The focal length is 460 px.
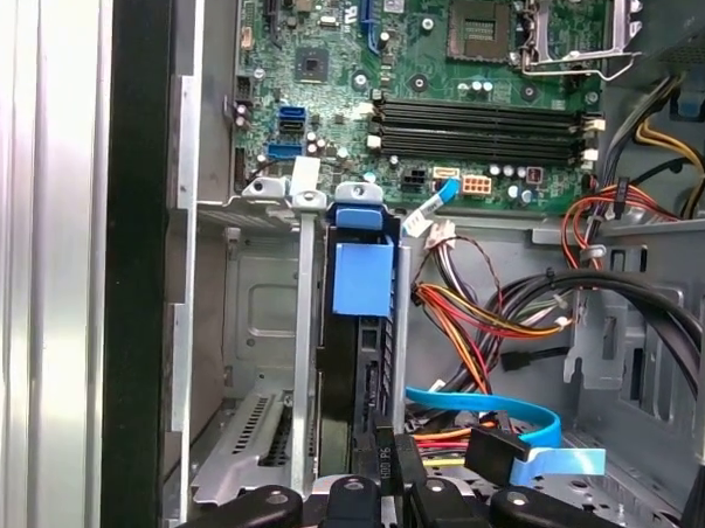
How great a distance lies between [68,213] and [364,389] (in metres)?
0.26

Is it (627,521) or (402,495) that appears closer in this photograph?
(402,495)

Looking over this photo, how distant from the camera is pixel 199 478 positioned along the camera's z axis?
0.610 feet

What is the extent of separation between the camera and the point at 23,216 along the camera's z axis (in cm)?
31.8

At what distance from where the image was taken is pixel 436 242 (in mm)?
303

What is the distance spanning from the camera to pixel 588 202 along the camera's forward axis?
0.29 m

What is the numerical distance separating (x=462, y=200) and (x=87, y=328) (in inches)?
10.79

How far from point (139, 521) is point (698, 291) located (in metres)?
0.26

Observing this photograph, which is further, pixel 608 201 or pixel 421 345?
pixel 421 345

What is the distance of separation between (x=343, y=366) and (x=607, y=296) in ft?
0.61

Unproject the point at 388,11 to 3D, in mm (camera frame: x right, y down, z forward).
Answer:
(24, -166, 306)

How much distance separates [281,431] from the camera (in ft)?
0.82

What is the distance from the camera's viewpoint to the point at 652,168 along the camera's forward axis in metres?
0.32

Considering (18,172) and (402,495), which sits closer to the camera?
(402,495)

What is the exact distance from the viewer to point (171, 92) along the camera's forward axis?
15.1cm

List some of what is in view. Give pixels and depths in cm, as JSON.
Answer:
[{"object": "disk", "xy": [363, 277], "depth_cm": 16.8}]

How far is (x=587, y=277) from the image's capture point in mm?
262

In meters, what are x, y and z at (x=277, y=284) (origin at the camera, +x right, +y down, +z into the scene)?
(-0.052, 0.014, 0.321)
